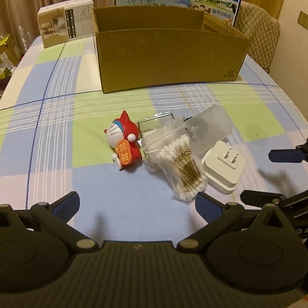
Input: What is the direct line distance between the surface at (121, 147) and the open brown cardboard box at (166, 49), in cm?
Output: 19.3 centimetres
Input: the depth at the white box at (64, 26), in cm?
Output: 38.7 centimetres
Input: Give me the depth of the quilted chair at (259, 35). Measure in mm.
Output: 655 millimetres
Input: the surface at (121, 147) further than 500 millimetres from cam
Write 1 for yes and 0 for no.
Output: 0
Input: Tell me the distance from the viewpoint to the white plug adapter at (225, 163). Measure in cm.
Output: 22.8 centimetres
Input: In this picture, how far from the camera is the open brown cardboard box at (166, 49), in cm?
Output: 27.2 centimetres
